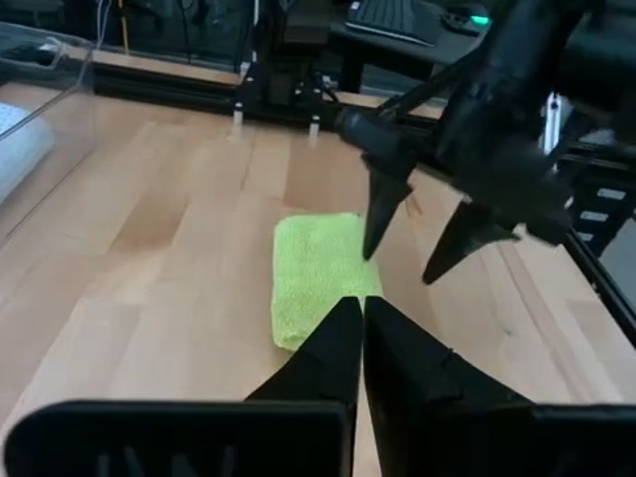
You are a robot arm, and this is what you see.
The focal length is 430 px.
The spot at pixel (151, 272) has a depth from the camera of 0.354 m.
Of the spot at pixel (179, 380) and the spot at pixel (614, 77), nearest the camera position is the spot at pixel (614, 77).
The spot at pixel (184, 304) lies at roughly 0.335 m from the camera.
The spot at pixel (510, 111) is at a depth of 0.267 m.
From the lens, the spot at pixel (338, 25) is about 0.913 m away.
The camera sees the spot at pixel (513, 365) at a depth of 0.343 m.
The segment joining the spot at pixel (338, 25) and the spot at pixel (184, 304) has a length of 0.781 m.
